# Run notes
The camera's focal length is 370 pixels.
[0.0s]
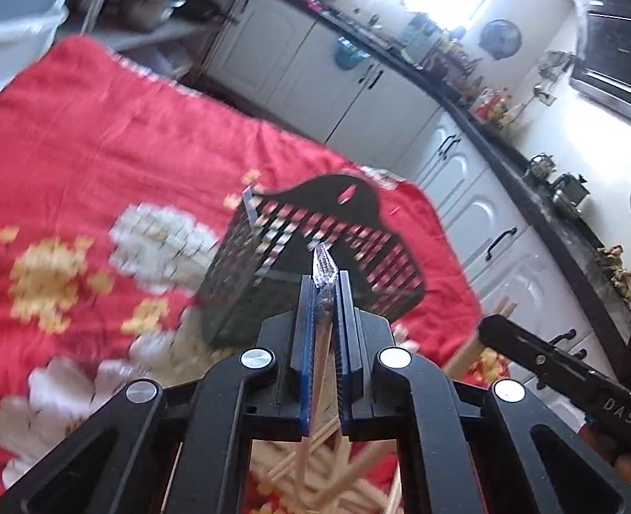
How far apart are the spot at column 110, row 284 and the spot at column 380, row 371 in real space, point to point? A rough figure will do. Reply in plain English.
approx 28 cm
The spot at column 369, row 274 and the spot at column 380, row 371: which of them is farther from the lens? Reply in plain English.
I'd go with the spot at column 369, row 274.
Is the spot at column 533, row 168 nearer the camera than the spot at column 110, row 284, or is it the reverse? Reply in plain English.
The spot at column 110, row 284 is the nearer one.
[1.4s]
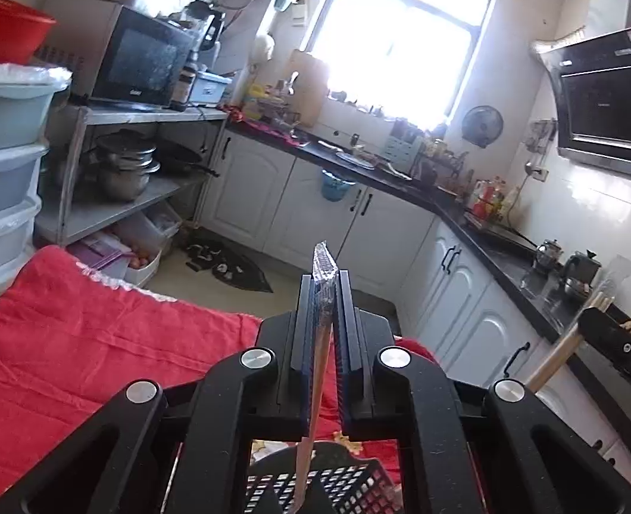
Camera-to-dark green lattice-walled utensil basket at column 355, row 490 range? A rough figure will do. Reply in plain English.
I'd say 34 cm.
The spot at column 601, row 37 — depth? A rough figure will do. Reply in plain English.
The spot at column 601, row 37 sits about 95 cm away.
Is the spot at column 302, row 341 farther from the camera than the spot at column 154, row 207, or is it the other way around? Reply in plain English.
the spot at column 154, row 207
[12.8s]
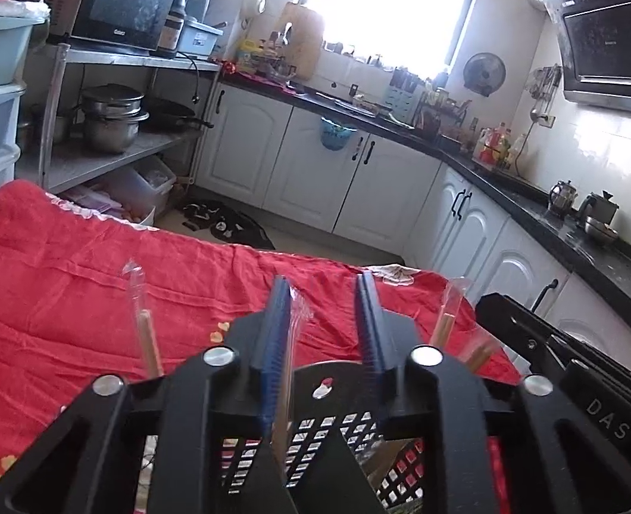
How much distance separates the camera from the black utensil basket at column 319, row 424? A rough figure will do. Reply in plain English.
Roughly 22 cm from the viewpoint.
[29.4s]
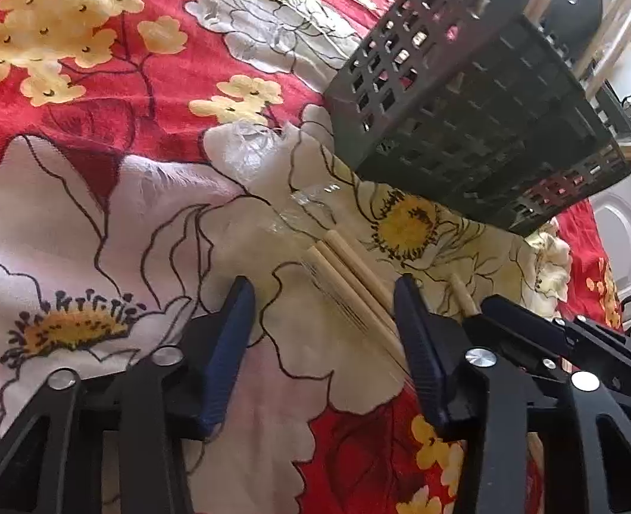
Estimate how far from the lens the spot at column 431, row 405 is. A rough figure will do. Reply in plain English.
About 8 cm.
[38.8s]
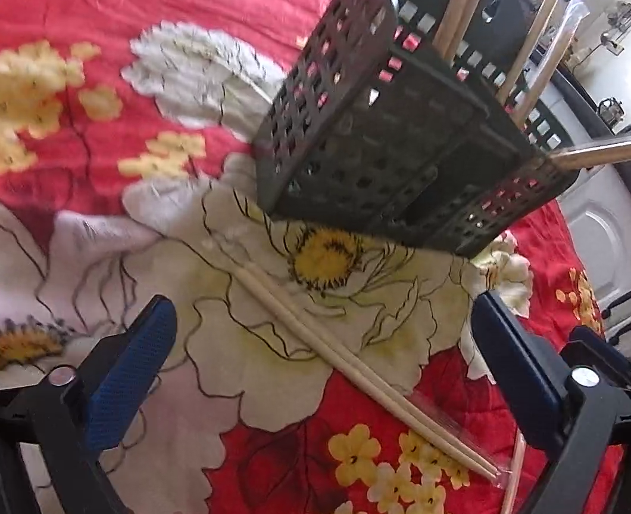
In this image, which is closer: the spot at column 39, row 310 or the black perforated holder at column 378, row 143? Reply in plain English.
It's the spot at column 39, row 310.
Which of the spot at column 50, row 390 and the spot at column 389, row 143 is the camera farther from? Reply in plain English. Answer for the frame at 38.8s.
The spot at column 389, row 143, by depth.
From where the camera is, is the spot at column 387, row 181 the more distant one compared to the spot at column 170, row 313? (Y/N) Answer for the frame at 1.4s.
Y
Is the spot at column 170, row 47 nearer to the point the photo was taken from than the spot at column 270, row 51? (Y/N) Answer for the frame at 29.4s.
Y
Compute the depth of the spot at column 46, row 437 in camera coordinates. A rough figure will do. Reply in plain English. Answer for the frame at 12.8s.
5 cm, roughly.
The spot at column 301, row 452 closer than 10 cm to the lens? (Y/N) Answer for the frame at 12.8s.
N
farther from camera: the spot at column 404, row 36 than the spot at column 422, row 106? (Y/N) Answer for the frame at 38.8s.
Y
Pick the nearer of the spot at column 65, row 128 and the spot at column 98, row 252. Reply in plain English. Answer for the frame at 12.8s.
The spot at column 98, row 252 is nearer the lens.
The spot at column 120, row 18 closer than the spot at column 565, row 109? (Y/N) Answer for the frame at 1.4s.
Y
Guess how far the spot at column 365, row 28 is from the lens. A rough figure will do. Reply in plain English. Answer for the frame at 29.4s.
Close to 23 cm.
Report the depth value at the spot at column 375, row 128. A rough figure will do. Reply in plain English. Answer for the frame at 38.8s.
That's 14 cm.
